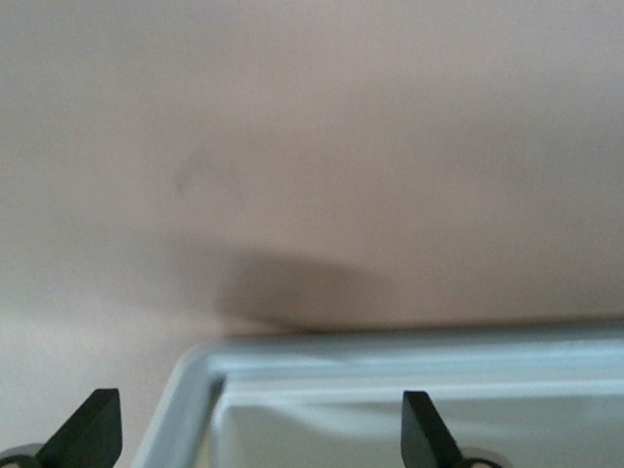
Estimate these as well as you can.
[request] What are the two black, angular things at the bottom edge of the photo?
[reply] They are the fingers of the gripper.
[request] Please determine whether the spot at (49, 209) is closer to the camera than the spot at (237, 78).
[reply] no
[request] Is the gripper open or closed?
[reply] The gripper is open.
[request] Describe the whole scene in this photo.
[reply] A plain beige-pink surface fills most of the view, with a soft dark shadow across it. Below it is part of a pale object with a raised, bluish-white rim and a rounded corner. Two black gripper fingers poke in along the bottom edge.
[request] Tell me if the spot at (432, 419) is beyond 20 centimeters from the camera.
[reply] no
